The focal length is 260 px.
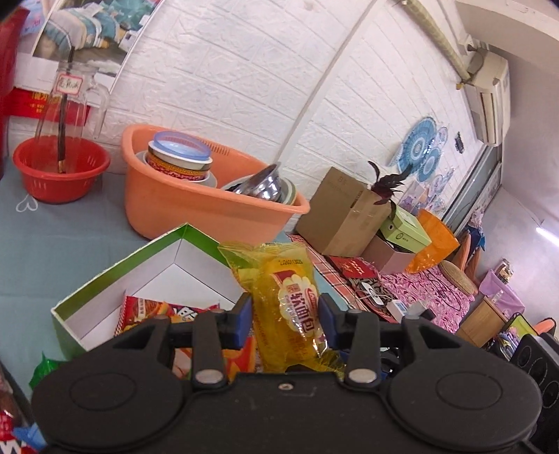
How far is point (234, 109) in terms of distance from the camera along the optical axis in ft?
1.693

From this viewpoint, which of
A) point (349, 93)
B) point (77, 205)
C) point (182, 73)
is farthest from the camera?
point (349, 93)

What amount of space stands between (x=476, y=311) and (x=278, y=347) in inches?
105.76

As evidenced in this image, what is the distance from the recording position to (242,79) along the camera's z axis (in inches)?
18.74

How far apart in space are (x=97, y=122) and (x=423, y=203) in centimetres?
161.9

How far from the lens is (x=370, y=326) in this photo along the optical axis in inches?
3.46

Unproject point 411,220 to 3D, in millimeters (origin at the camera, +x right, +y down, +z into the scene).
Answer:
(526, -82, 1010)

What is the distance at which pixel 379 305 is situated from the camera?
74.1 cm

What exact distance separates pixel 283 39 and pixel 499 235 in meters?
3.723

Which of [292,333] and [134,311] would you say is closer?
[292,333]

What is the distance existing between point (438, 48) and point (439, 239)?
0.899 m

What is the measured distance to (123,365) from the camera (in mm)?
57

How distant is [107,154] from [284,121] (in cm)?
42.6

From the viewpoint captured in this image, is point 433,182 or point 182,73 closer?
point 182,73

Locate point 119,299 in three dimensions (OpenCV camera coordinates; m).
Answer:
(-0.174, 0.062, 0.224)

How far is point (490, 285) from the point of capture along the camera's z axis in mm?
2070

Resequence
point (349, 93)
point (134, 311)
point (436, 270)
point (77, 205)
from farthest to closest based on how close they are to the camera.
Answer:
point (436, 270), point (349, 93), point (77, 205), point (134, 311)

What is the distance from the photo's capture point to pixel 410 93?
77.4 centimetres

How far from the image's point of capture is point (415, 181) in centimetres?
121.1

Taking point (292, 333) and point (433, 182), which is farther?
point (433, 182)

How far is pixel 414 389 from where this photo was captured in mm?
52

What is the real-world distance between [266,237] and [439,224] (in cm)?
106.9

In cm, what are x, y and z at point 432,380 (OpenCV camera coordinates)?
(3.9, 3.7, 5.3)
